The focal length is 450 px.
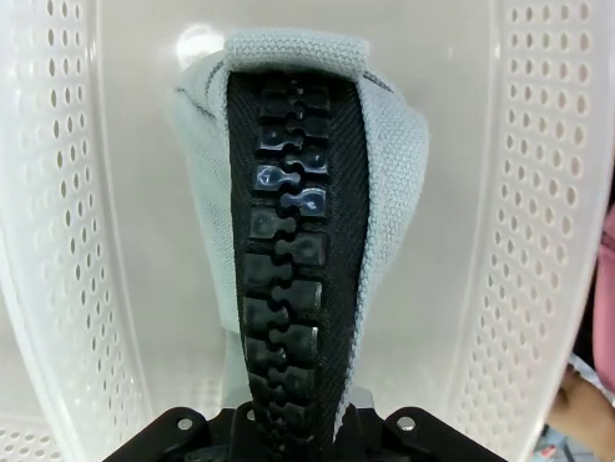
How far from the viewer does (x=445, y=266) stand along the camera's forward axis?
0.226 meters

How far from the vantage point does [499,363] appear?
0.678ft

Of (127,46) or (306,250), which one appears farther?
(127,46)

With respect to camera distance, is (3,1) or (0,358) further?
(0,358)

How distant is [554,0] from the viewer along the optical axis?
144 mm

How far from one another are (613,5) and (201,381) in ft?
0.856

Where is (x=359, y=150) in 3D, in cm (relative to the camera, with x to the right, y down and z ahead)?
(0.9, -1.4, 7.6)

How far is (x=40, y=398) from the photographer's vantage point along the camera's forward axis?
5.88 inches

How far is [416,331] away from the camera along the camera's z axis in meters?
0.238

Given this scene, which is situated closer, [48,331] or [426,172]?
[48,331]

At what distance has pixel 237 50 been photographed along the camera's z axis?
79 mm

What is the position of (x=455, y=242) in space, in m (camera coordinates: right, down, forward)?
(0.075, 0.006, 0.222)

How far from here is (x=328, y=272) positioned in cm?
7.1

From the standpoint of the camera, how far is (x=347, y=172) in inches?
2.91

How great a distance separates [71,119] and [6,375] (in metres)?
0.172

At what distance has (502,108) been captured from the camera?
19.1 centimetres

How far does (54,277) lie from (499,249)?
195 mm

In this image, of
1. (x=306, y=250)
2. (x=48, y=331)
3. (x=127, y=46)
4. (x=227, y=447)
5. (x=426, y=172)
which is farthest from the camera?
(x=426, y=172)

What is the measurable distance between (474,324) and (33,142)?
0.221m

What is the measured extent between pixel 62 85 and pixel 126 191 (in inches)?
2.37

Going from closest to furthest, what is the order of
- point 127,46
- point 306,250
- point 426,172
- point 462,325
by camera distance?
point 306,250 → point 127,46 → point 426,172 → point 462,325

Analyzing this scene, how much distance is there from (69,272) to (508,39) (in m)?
0.214

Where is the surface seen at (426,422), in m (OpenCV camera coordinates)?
(0.028, 0.045, 0.098)
